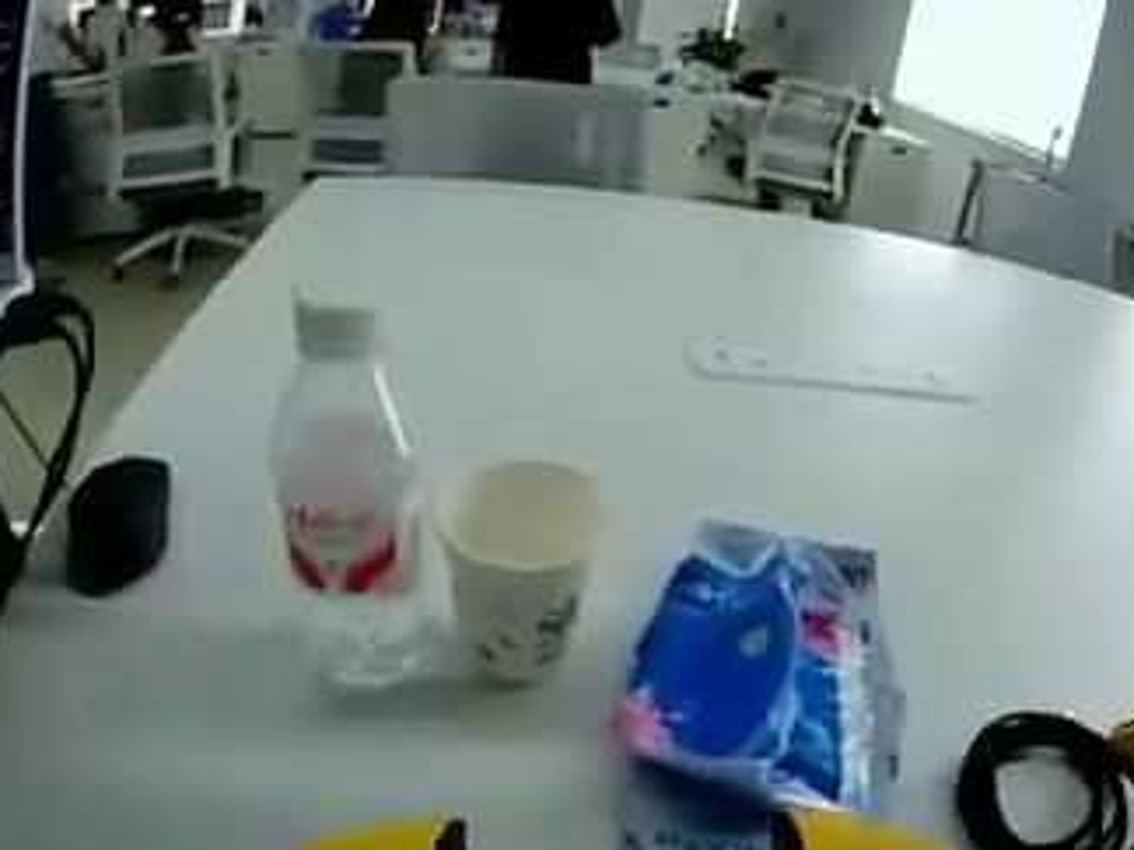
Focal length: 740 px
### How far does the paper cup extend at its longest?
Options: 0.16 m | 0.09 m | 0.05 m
0.09 m

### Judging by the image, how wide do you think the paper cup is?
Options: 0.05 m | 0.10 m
0.05 m

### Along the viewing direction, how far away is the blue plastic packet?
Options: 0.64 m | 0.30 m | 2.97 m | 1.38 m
0.30 m

